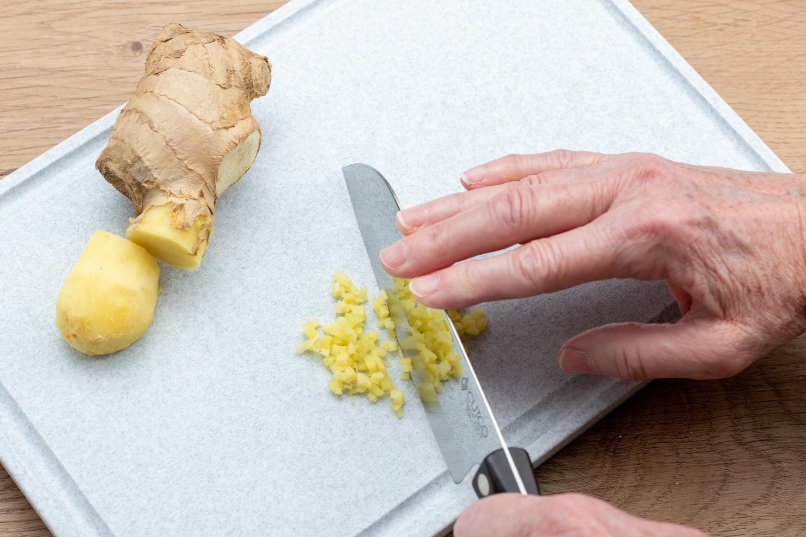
What's the depth of the knife at (460,399) in this frame?
1) 172.7 centimetres
2) 40.4 centimetres
3) 83.5 centimetres
4) 357.1 centimetres
2
Calculate the distance from the knife at (460,399) to the ginger root at (184,138).
1) 10.1 centimetres
2) 23.3 centimetres
3) 35.3 centimetres
4) 15.4 centimetres
4
how far pixel (642,349) from pixel (456,30)
1) 19.6 centimetres
2) 9.5 centimetres
1
Work out how far the ginger root at (184,138) is from the camera's viewpoint.
1) 41.7 centimetres
2) 10.9 centimetres
3) 81.4 centimetres
4) 21.3 centimetres
1
